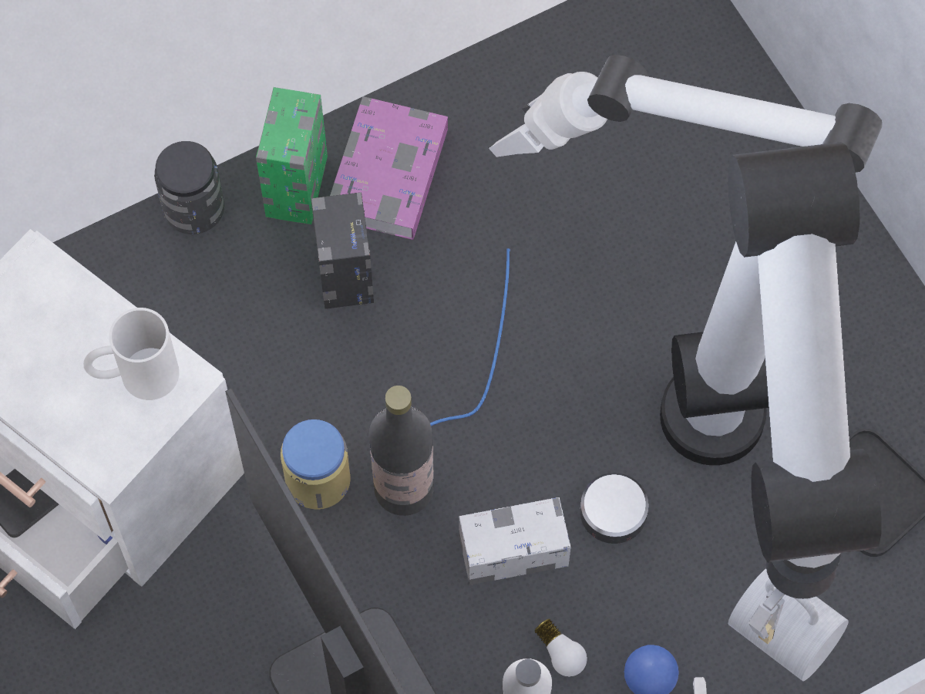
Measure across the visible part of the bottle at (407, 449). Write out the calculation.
Actual size ≈ 7.3 cm
Opposite edges: (371, 451), (432, 449)
Apparent size = √((432 - 371)² + (451 - 449)²) = 61 px
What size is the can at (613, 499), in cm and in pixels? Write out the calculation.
Actual size ≈ 8.9 cm
Opposite edges: (613, 473), (613, 543)
Apparent size = 543 - 473 = 70 px
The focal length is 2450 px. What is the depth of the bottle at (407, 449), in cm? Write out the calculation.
Distance = focal length × actual size / apparent size = 2450 × 7.3 / 61 = 293.2 cm
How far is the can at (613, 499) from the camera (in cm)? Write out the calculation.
Distance = focal length × actual size / apparent size = 2450 × 8.9 / 70 = 311.5 cm
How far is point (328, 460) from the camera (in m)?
3.003
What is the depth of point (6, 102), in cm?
428.5
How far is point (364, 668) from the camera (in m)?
2.746
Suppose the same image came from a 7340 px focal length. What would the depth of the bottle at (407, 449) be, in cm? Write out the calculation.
Distance = focal length × actual size / apparent size = 7340 × 7.3 / 61 = 878.4 cm
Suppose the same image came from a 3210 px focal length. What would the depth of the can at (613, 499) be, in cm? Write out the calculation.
Distance = focal length × actual size / apparent size = 3210 × 8.9 / 70 = 408.1 cm
